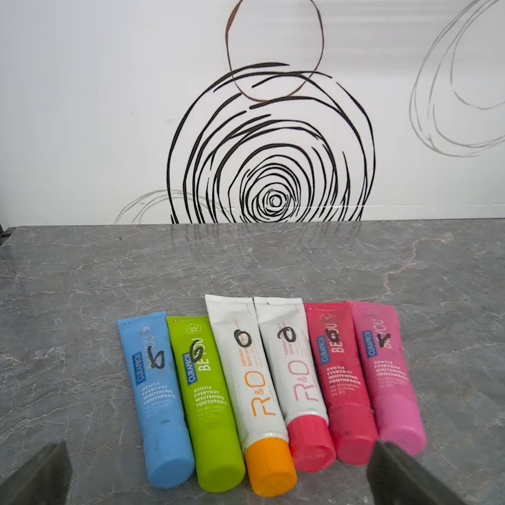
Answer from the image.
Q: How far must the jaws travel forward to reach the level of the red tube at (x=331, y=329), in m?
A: In the gripper's forward direction, the gap from the tips to the red tube at (x=331, y=329) measures 0.166 m.
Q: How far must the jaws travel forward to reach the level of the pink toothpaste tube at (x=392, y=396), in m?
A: In the gripper's forward direction, the gap from the tips to the pink toothpaste tube at (x=392, y=396) measures 0.098 m.
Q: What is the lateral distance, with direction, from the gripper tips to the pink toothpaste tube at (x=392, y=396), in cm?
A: Measured left/right from the fingertips, the pink toothpaste tube at (x=392, y=396) sits 11.8 cm to the right.
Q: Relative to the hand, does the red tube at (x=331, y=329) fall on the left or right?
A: For alignment with the red tube at (x=331, y=329), the direction of travel is right.
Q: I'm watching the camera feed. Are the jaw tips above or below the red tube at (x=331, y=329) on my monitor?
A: In the photo, the jaw tips are below the red tube at (x=331, y=329).
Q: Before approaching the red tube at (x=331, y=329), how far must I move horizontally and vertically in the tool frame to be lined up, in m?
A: The alignment correction needed for the red tube at (x=331, y=329) in the tool frame is 0.098 m to the right and 0.079 m down.
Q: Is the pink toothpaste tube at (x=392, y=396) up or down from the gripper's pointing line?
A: In the gripper's frame, the vertical direction toward the pink toothpaste tube at (x=392, y=396) is down.
